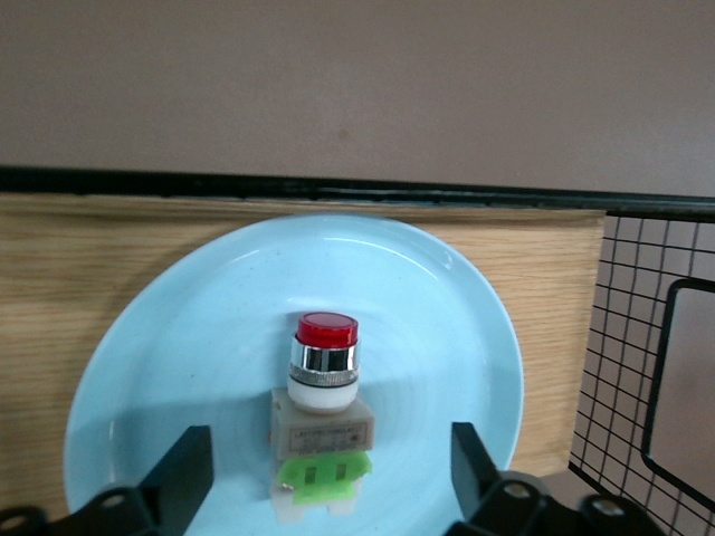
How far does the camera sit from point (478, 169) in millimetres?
380 mm

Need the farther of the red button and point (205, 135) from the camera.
point (205, 135)

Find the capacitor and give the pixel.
I can't find the capacitor in this picture.

